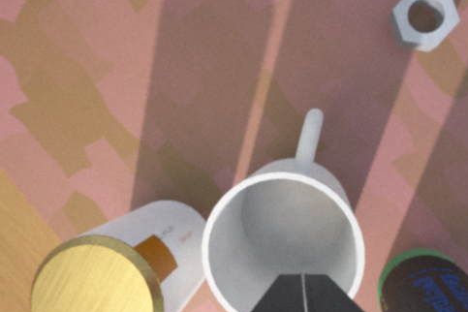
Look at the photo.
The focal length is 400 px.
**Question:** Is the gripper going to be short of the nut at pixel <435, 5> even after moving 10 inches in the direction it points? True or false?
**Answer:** false

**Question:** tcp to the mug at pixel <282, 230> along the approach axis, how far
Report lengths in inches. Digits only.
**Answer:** 5.5

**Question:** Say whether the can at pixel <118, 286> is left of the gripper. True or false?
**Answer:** true

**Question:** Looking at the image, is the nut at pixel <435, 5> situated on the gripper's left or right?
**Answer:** right

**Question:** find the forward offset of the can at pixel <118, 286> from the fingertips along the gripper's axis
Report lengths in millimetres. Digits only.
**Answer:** 45

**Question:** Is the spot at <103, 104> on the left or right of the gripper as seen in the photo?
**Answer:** left

